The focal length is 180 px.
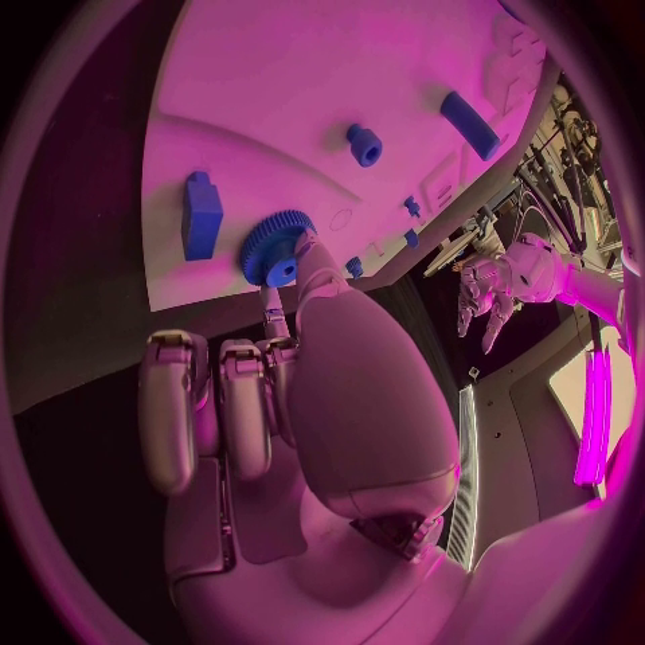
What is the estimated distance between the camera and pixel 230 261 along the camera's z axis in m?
0.121

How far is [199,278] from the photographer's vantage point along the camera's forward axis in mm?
115

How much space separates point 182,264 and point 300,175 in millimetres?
85

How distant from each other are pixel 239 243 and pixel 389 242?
23.4 cm

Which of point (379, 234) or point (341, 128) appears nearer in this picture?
point (341, 128)

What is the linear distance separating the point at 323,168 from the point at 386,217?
0.138 meters

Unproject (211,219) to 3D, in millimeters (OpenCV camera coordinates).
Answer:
(-40, -32, 58)

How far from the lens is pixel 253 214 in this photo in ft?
0.318

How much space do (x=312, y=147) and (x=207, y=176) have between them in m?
0.048

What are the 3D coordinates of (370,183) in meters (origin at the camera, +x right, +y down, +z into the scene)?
(0.037, -0.079, 0.110)

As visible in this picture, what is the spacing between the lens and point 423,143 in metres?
0.091

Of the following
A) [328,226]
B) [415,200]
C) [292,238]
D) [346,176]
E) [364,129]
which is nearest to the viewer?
[364,129]

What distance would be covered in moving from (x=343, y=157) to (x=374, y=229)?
133 millimetres

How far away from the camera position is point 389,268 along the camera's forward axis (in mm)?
440

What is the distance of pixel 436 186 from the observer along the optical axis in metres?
0.160

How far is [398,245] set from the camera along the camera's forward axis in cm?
30.1

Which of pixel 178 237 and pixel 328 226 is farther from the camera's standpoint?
pixel 328 226

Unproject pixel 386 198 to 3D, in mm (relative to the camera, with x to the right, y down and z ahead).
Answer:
(68, -99, 155)

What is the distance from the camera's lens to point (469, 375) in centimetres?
210.0

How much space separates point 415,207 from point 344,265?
112 millimetres

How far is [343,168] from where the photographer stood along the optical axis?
87 mm

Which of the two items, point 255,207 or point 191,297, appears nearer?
point 255,207

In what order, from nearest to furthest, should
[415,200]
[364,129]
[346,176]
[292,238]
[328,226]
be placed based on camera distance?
1. [364,129]
2. [346,176]
3. [292,238]
4. [328,226]
5. [415,200]
